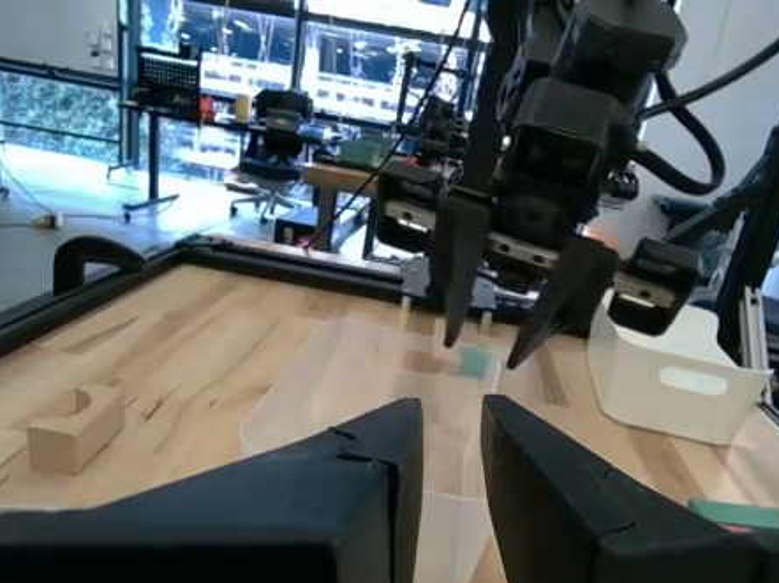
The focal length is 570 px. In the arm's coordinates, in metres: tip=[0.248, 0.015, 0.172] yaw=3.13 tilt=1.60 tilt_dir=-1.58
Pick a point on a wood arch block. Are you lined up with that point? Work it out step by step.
Wood arch block: at (76, 428)
Spot straight below the gripper: below the image
Error right in the image ≈ -0.185 m
Error up in the image ≈ 0.214 m
Image right, in the arm's axes = (cos(yaw), sin(yaw)) = (cos(3.13), sin(3.13)) = (-1.000, 0.012)
Image up, in the arm's axes = (-sin(yaw), cos(yaw)) = (-0.012, -1.000)
Move = error right × image right + error up × image up = -0.185 × (-1.000, 0.012) + 0.214 × (-0.012, -1.000) = (0.182, -0.216) m
Target = tip + move = (0.248, 0.015) + (0.182, -0.216) = (0.430, -0.201) m
Distance to move = √(0.182² + (-0.216)²) = 0.282 m
Lined up (within 0.02 m)? 0.282 ≥ 0.02, so no
